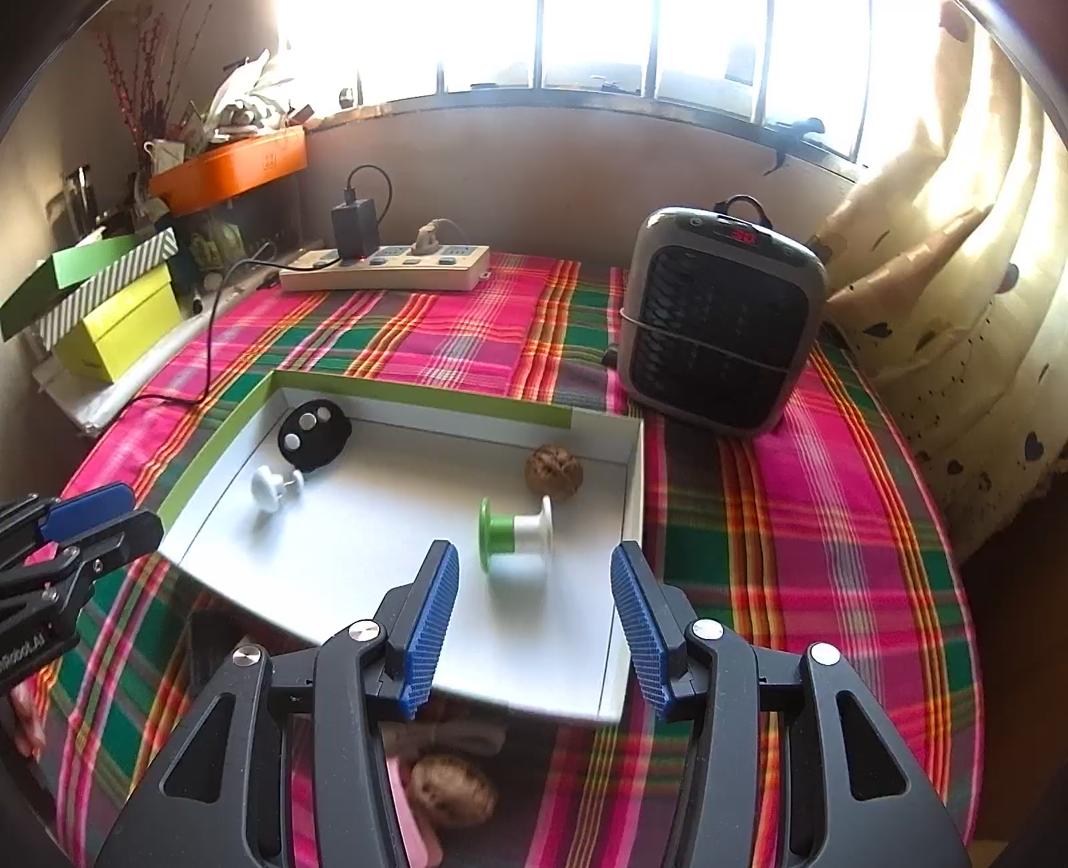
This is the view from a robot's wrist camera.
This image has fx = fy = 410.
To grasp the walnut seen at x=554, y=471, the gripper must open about 2.8 cm.
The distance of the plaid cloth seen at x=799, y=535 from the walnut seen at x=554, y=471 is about 14.9 cm.
